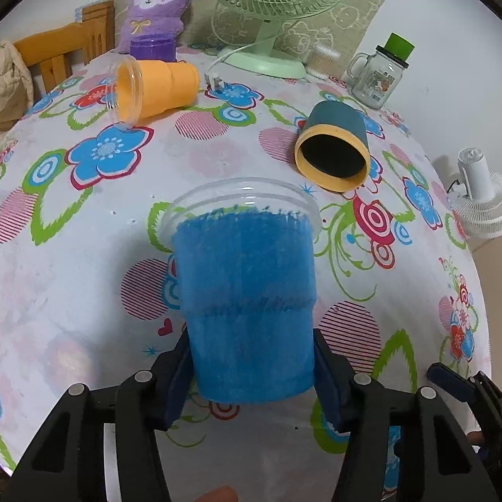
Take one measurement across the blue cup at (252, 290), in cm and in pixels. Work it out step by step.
Actual size ~ 6.0 cm
Endpoints: (179, 290), (315, 290)
Apparent size = 315 - 179 = 136 px
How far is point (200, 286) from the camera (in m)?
0.093
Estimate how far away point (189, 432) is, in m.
0.105
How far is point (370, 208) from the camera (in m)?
0.209
